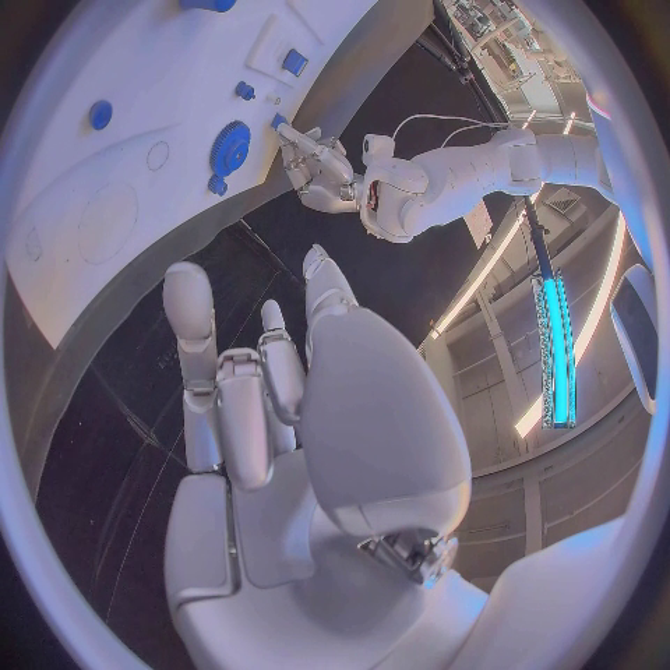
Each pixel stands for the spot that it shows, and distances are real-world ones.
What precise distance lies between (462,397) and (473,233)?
227.7 centimetres

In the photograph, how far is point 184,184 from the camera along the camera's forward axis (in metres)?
0.149

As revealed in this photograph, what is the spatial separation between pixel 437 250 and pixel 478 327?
6.681 feet

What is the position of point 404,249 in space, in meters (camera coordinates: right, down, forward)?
(0.435, -0.396, 0.992)

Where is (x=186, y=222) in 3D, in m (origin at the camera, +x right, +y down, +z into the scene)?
(-0.192, -0.121, 0.194)

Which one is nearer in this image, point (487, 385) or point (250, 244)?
point (250, 244)

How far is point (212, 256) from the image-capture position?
26.29 inches

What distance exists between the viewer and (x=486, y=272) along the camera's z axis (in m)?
1.935

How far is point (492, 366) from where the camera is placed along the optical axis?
2156 mm

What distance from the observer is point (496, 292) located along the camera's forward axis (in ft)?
7.487

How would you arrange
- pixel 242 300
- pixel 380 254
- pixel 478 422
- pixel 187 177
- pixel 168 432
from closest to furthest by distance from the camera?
pixel 187 177 < pixel 168 432 < pixel 242 300 < pixel 380 254 < pixel 478 422

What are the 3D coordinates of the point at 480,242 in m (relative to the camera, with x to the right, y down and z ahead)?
(1.027, -0.501, 0.966)

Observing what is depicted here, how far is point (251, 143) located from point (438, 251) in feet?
3.745

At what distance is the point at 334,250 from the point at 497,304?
9.477ft

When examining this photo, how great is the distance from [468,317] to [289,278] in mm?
2720

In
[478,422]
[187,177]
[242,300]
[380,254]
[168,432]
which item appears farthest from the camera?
[478,422]

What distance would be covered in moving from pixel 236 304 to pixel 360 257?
67.1cm

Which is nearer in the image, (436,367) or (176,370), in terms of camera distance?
(176,370)

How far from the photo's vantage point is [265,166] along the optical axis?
0.297m

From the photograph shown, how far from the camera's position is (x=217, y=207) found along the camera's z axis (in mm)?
243

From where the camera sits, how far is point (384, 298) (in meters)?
1.091

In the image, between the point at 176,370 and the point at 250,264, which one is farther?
the point at 250,264

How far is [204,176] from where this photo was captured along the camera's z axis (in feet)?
0.559
